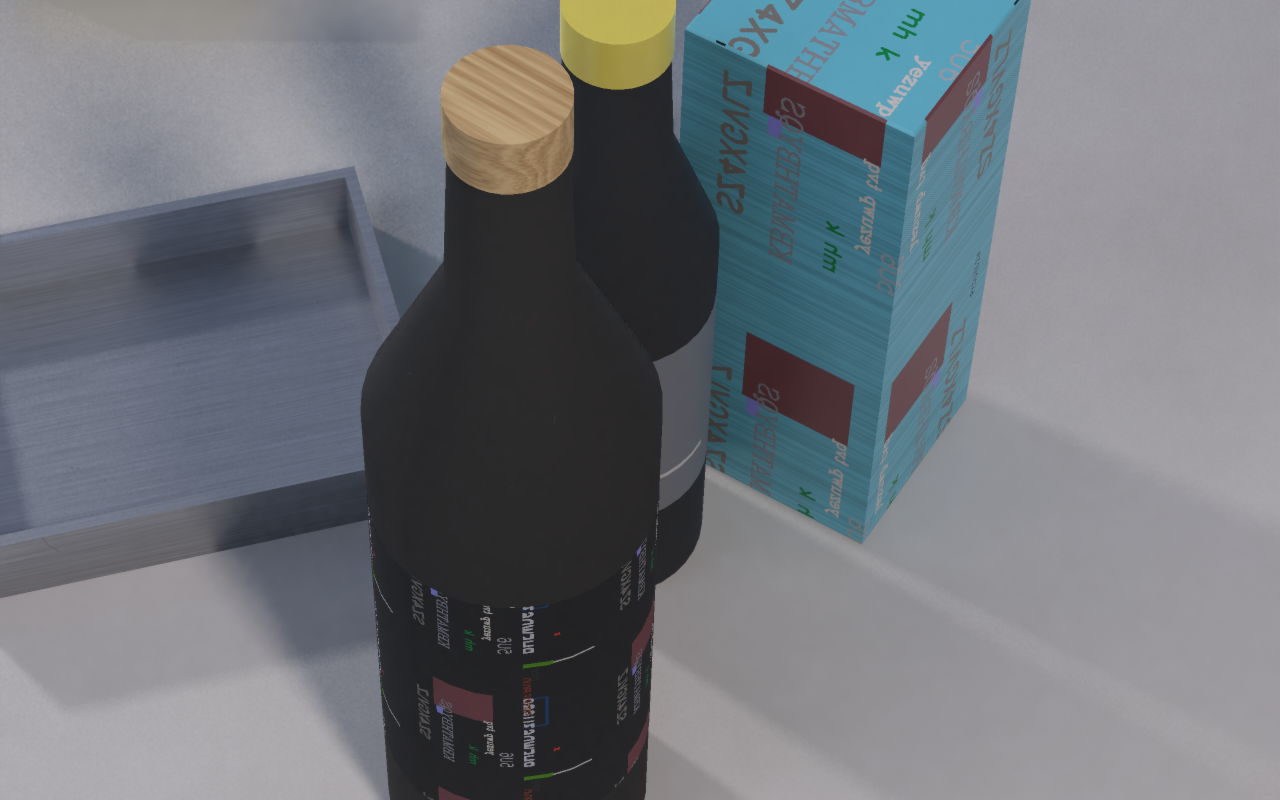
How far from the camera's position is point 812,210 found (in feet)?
3.11

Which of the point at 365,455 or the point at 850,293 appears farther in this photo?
the point at 850,293

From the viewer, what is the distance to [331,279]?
110.9 centimetres

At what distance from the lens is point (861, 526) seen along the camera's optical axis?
1.05 metres

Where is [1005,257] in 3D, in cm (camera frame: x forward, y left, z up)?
(112.5, -12.1, 4.7)

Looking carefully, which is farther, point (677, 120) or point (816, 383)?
point (677, 120)

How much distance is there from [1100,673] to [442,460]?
0.28 metres

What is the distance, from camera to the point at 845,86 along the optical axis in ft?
2.99

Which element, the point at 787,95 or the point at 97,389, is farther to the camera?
the point at 97,389

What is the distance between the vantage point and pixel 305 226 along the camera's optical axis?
1119 mm

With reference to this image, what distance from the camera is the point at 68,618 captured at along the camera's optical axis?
1.03m

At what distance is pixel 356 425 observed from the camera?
107.4 centimetres

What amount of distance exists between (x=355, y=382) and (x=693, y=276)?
0.607 feet

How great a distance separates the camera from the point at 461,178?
76.7 cm

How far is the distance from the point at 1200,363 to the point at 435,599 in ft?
1.11

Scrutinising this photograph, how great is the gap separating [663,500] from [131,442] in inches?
7.01

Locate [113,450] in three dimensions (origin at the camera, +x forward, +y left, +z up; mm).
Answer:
(1066, 165, -16)
